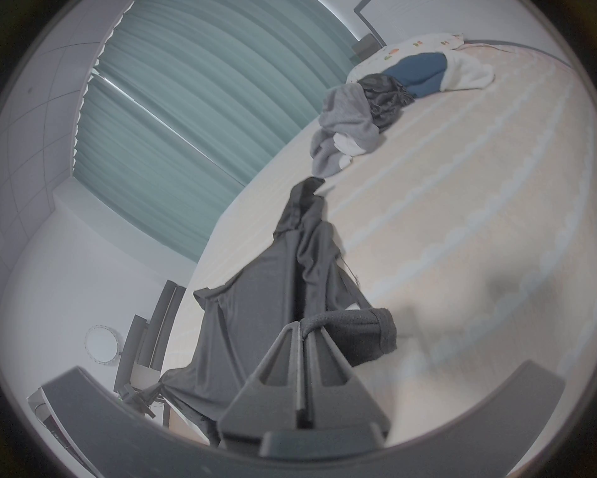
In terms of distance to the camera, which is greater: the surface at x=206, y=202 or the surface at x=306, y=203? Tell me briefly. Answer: The surface at x=206, y=202 is deeper.
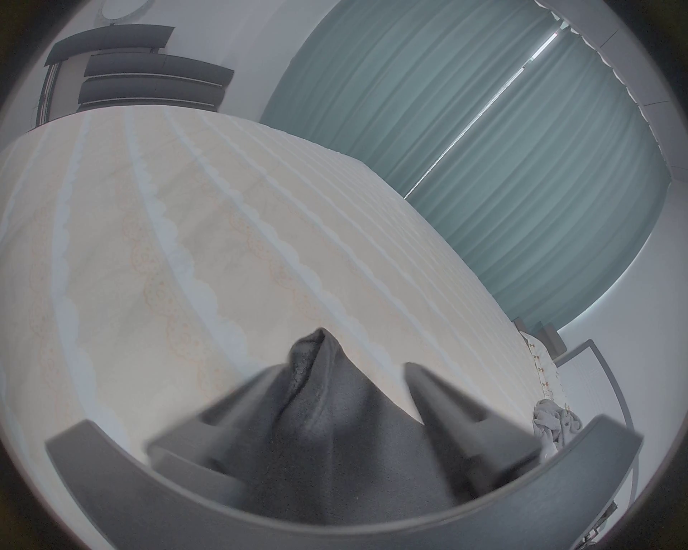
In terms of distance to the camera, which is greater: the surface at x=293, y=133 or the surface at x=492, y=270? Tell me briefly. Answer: The surface at x=293, y=133 is deeper.
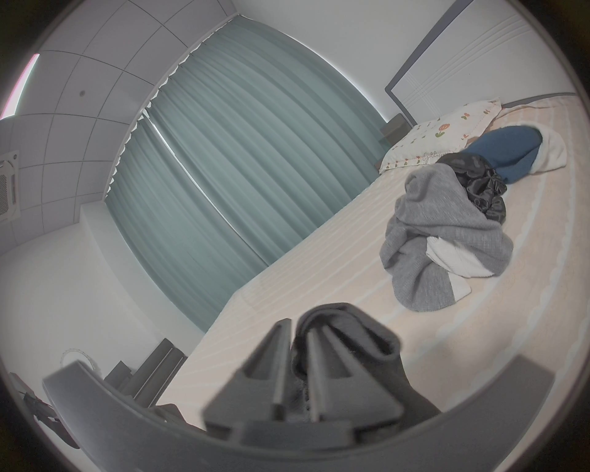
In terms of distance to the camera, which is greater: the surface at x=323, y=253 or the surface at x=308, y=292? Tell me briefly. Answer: The surface at x=323, y=253 is deeper.
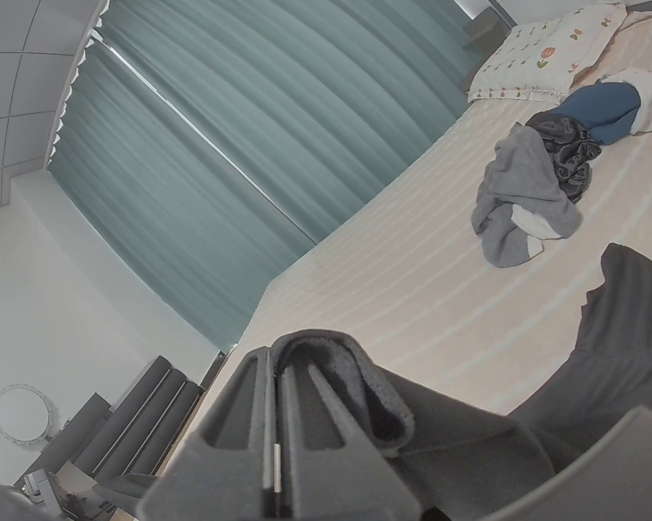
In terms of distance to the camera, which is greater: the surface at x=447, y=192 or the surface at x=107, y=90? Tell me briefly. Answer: The surface at x=107, y=90 is deeper.
